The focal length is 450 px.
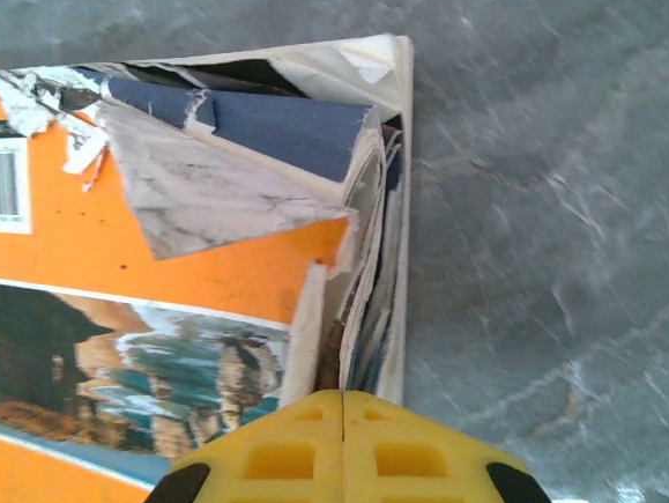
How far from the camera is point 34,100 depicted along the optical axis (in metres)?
0.130

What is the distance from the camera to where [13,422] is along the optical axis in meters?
0.151

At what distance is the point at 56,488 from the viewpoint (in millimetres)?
147

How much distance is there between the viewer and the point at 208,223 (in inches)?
4.53

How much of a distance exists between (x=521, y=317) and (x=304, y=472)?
6.3 centimetres

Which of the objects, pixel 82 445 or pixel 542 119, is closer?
pixel 542 119

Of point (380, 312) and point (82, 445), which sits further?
point (82, 445)

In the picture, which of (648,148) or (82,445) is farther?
(82,445)

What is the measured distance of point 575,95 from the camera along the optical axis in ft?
0.319

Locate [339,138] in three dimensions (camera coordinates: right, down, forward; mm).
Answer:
(1, -25, 100)

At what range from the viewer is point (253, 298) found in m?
0.117

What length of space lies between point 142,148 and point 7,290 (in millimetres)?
72

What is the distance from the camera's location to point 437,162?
0.355 feet

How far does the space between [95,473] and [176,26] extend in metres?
0.136

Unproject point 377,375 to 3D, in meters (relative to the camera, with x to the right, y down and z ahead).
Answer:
(0.010, 0.030, 0.110)

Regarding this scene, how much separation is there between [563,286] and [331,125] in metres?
0.065

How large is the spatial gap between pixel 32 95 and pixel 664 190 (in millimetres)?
165

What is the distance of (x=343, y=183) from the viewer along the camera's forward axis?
0.330 ft

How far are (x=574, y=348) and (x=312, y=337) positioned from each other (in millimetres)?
61

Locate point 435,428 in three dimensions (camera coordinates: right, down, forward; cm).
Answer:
(1.7, 2.9, 7.4)

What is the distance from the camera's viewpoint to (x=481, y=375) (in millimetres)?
111
